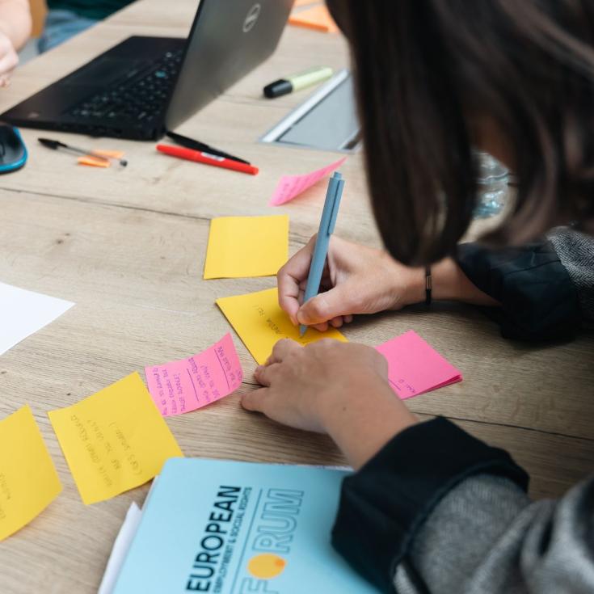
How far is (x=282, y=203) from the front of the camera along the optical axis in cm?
105

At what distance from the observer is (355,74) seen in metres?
0.54

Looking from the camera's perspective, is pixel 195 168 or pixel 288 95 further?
pixel 288 95

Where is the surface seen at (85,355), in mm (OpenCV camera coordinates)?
(-215, 60, 789)

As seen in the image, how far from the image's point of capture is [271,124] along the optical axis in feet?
4.17

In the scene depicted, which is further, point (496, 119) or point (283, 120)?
point (283, 120)

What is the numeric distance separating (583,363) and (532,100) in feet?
1.18

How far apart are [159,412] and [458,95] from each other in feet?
1.30

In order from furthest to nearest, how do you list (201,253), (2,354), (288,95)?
1. (288,95)
2. (201,253)
3. (2,354)

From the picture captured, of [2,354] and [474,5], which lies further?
[2,354]

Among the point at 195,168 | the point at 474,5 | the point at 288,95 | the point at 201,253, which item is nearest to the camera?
the point at 474,5

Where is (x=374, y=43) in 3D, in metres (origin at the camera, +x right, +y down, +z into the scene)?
(0.05, -0.16, 0.50)

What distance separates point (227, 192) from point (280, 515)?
0.59 metres

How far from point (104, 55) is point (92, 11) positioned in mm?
727

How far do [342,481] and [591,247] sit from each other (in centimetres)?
41

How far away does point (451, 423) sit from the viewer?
0.61 m

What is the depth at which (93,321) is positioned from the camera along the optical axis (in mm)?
837

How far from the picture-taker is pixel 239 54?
4.45 feet

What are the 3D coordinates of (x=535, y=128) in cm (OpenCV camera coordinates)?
(15, -11, 49)

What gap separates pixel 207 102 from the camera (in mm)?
1333

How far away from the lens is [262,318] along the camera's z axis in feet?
2.75

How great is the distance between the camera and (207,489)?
0.62 m

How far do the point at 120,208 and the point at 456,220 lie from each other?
0.61 metres
